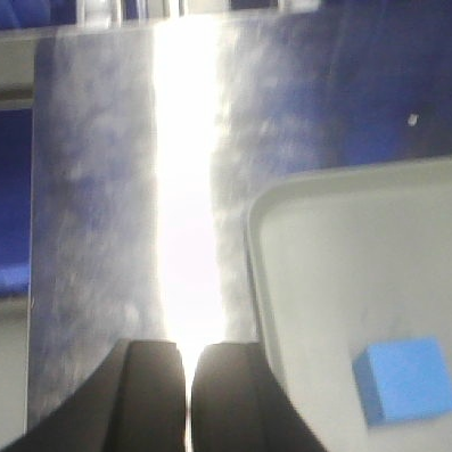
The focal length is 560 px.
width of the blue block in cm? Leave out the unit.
4.4
